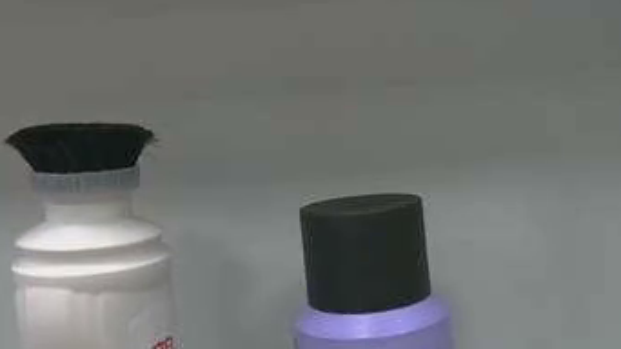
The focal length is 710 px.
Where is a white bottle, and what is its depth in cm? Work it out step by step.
Pixel: (93, 268)
Edges: (19, 316), (173, 302)
Size in pixels = √((173 - 19)² + (316 - 302)²) = 155 px
Actual size ≈ 3.8 cm
Distance from the camera = focal length × actual size / size in pixels = 710 × 3.8 / 155 = 17.4 cm
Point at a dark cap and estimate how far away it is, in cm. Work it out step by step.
Pixel: (364, 242)
Edges: (306, 259), (425, 248)
Size in pixels = √((425 - 306)² + (259 - 248)²) = 120 px
Actual size ≈ 3.2 cm
Distance from the camera = focal length × actual size / size in pixels = 710 × 3.2 / 120 = 18.9 cm
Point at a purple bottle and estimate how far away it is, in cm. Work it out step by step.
Pixel: (376, 346)
Edges: (296, 344), (450, 337)
Size in pixels = √((450 - 296)² + (344 - 337)²) = 154 px
Actual size ≈ 4.1 cm
Distance from the camera = focal length × actual size / size in pixels = 710 × 4.1 / 154 = 18.9 cm
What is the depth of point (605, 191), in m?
0.24
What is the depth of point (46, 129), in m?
0.17
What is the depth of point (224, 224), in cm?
24.1
